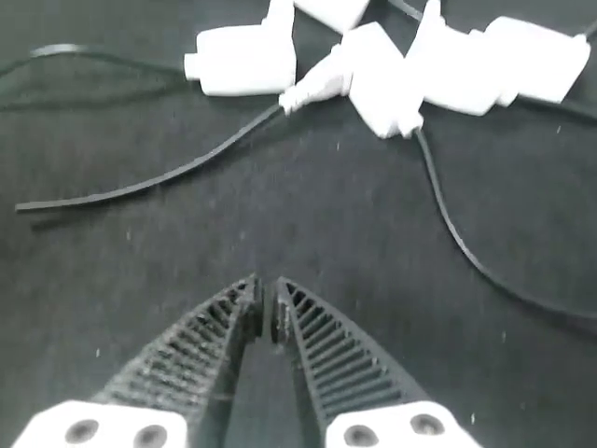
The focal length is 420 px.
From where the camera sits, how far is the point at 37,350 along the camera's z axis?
161mm

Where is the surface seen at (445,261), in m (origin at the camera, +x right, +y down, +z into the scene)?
(0.063, 0.018, 0.177)

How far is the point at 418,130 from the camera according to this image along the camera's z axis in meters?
0.200

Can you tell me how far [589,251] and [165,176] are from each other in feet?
0.608

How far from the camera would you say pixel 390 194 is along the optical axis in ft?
0.622

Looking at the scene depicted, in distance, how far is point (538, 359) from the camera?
0.162 metres

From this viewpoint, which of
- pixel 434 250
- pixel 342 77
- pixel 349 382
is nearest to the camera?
pixel 349 382

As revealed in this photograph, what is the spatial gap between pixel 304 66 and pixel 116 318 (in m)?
0.149

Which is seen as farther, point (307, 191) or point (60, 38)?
point (60, 38)

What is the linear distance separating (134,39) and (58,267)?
126 mm

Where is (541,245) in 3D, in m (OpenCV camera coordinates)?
(0.105, 0.011, 0.180)

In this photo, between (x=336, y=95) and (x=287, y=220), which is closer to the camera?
(x=287, y=220)

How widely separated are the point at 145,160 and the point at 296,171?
0.227 feet

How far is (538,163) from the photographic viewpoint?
197 millimetres

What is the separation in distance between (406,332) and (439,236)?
44mm

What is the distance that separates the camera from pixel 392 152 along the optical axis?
199mm

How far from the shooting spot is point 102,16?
0.233m

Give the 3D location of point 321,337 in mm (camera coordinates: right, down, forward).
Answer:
(7, 28, 99)

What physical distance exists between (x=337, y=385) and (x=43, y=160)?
0.575 ft

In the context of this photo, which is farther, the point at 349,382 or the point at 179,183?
the point at 179,183

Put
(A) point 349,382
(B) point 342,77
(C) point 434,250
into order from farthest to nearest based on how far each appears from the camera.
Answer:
(B) point 342,77 > (C) point 434,250 > (A) point 349,382

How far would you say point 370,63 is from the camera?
0.650ft

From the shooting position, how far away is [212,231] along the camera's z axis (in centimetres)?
18.2
